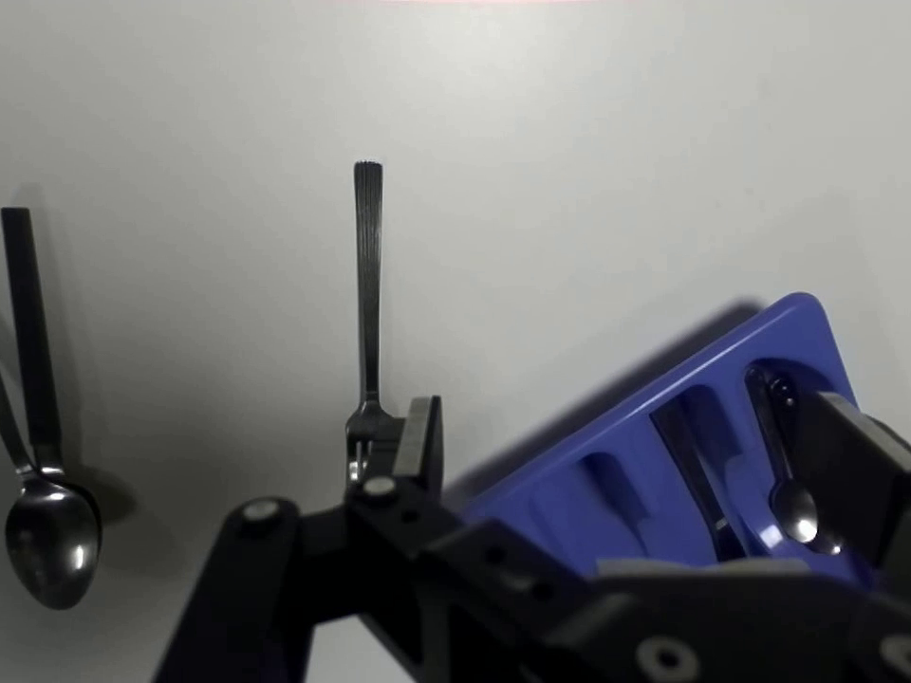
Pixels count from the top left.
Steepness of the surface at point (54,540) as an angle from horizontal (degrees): 21 degrees
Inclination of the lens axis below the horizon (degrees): 71 degrees
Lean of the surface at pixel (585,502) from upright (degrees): 88 degrees
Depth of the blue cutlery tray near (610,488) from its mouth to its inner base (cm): 4.4 centimetres
